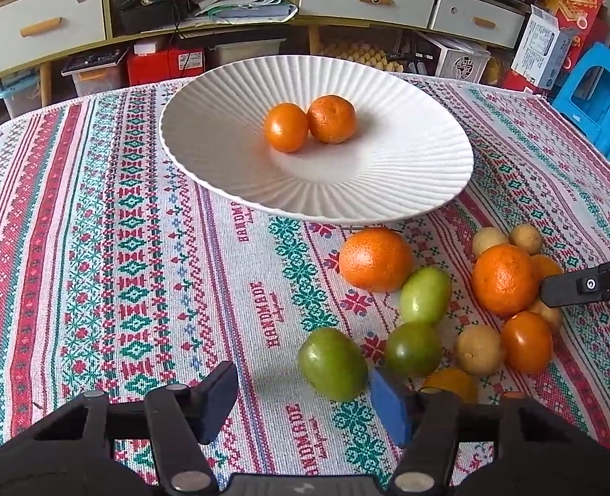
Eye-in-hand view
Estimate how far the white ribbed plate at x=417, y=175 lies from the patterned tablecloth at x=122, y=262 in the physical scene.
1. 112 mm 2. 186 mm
2.
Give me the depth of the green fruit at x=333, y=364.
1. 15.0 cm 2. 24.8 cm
1.
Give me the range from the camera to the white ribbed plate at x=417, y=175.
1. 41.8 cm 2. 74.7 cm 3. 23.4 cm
3.
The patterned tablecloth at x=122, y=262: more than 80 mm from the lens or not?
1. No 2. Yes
2.
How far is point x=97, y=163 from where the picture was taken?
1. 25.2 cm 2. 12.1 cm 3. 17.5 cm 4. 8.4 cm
1.
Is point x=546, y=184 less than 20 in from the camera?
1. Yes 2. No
1.
